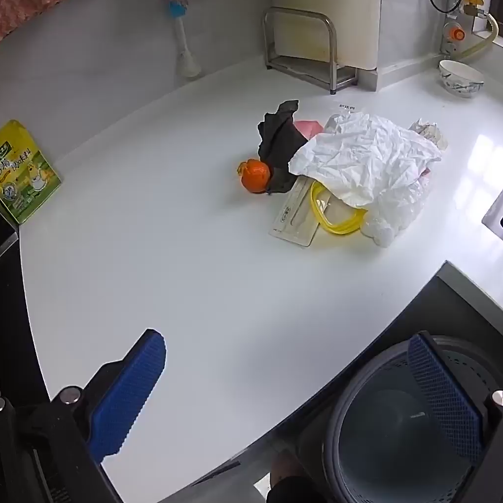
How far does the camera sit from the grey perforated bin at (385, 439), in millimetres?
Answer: 461 millimetres from the camera.
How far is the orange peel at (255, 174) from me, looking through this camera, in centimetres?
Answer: I'd estimate 37.4 centimetres.
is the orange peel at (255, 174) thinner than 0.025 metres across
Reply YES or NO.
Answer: NO.
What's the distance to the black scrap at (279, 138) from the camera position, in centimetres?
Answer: Somewhere near 39.0 centimetres.
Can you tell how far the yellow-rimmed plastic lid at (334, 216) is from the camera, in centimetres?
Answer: I'd estimate 37.5 centimetres.
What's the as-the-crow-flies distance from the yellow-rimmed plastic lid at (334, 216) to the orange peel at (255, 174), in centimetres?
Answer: That's roughly 11.3 centimetres.
